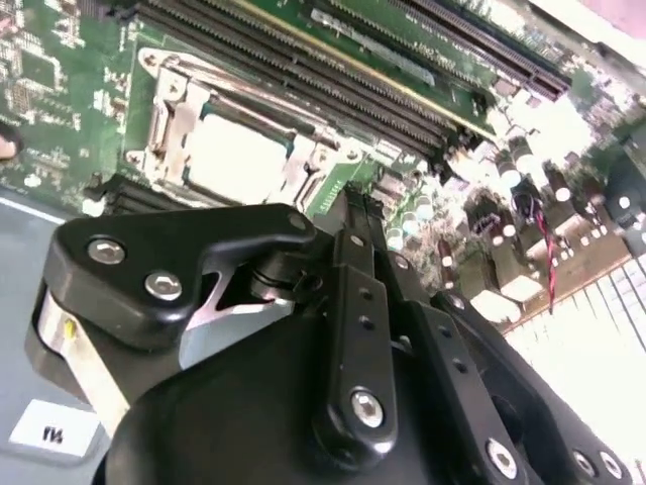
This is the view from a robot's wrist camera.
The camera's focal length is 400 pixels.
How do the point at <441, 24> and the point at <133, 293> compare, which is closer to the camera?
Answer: the point at <133, 293>
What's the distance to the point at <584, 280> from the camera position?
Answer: around 0.180 metres
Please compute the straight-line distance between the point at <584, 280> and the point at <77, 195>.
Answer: around 0.266 metres
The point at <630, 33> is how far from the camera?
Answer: around 0.076 metres
